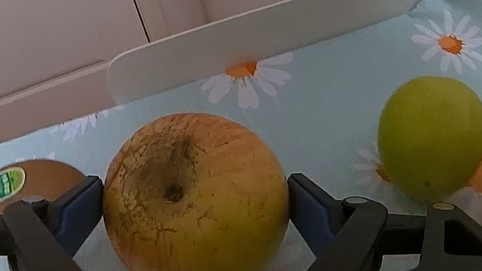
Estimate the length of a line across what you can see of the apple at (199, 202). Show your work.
Physical size ≈ 6.3 cm
Opposite edges: (102, 202), (288, 202)
Size in pixels = 288 - 102 = 186 px
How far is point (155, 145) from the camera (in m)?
0.135
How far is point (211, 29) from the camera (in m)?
0.235
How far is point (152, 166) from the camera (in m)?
0.131
